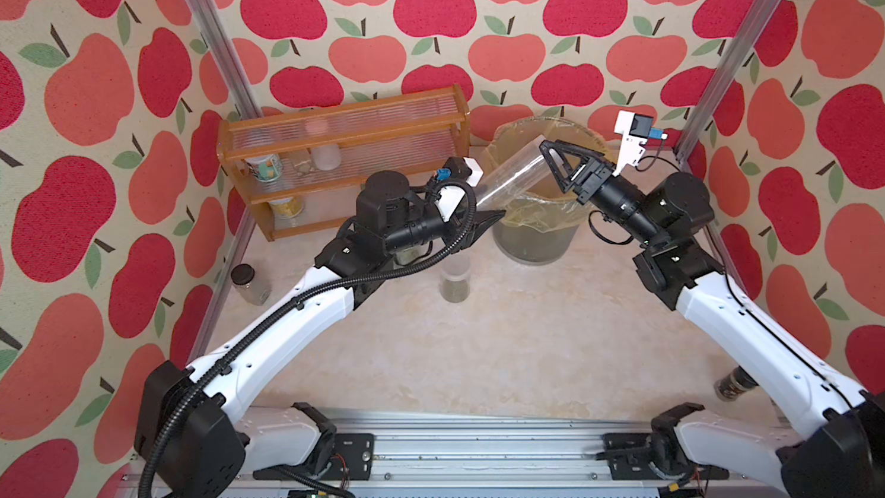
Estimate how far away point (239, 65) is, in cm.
106.1
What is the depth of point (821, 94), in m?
0.801
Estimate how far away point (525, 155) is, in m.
0.654
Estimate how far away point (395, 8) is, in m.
0.967
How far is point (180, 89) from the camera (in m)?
0.880
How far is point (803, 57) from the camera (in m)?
0.845
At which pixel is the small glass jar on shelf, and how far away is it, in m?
(305, 171), 0.965 m
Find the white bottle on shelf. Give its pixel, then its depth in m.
(327, 157), 0.969 m
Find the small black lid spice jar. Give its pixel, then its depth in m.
(257, 292), 0.910 m
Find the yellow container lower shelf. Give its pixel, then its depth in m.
(286, 208), 1.038 m
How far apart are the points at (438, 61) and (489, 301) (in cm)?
58.1
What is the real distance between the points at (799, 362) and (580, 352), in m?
0.464
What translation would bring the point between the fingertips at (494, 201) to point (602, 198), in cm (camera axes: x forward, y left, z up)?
-8.1, -14.4, 0.6
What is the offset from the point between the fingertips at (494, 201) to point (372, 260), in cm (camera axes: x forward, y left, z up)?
-13.6, 17.1, -7.2
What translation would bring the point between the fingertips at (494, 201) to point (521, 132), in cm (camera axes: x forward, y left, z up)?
22.6, -7.9, 13.9
